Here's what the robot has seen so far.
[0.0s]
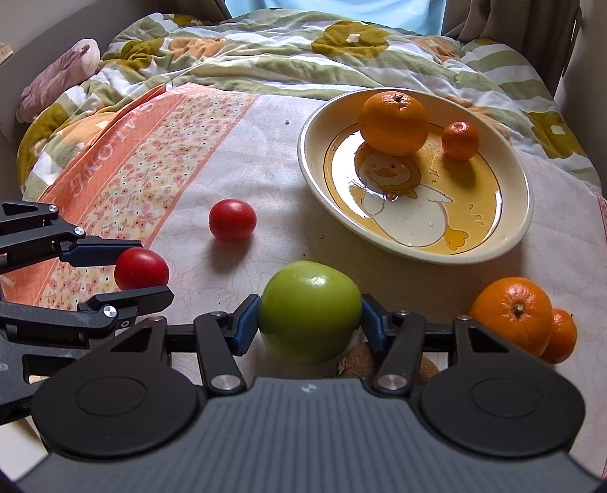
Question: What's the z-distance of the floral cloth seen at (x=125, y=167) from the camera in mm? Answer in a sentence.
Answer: Its depth is about 265 mm.

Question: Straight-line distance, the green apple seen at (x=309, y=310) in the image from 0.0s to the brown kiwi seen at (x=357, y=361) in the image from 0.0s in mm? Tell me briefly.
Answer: 32 mm

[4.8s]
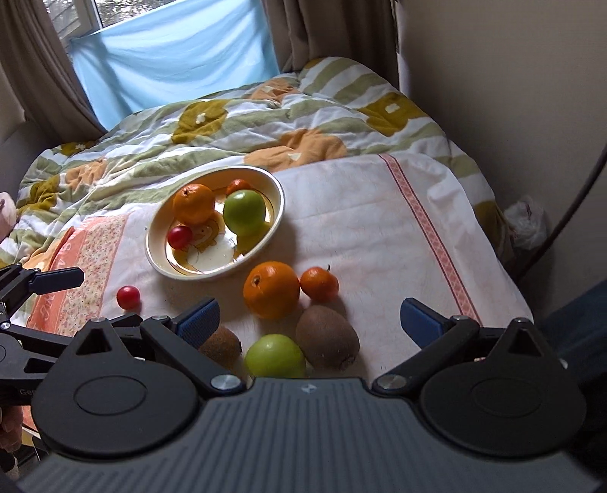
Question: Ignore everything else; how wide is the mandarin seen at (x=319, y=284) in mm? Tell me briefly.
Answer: Just about 40 mm.

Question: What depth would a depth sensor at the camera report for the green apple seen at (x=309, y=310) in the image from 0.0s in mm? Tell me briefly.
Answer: 114 mm or so.

